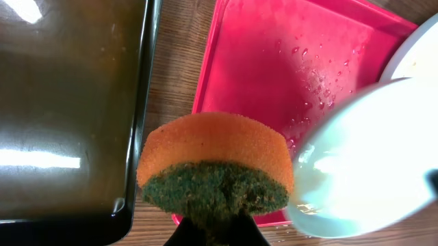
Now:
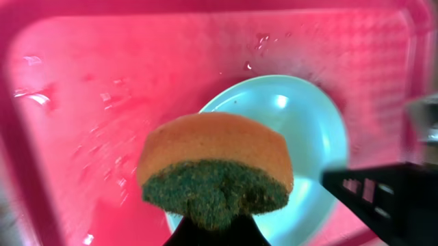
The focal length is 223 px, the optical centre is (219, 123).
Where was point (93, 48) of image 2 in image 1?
[272, 9]
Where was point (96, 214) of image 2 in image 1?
hidden
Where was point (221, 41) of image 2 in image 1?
[343, 37]
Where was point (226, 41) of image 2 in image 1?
[346, 38]
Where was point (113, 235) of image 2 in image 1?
hidden
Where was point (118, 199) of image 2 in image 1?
hidden
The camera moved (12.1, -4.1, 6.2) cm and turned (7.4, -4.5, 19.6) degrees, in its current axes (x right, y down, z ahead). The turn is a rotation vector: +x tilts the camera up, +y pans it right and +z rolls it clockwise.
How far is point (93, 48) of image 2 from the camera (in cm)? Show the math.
Match in image 1: (272, 9)
Lens distortion: small
With the camera's turn undone = (272, 9) rotated by (-7.4, 4.5, -19.6) degrees = (252, 28)
Disparity in x = 252 - 93 = 159 px
Pixels from centre = 252 - 219 = 33 px
Depth = (focal length * move right - pixels from centre * move ahead) / disparity = (223 * 12.1 - 33 * 6.2) / 159 = (2698.3 - 204.6) / 159 = 2493.7 / 159 = 15.7 cm
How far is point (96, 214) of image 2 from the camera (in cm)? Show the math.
Match in image 1: hidden, so can't triangulate
Estimated depth: about 17.5 cm
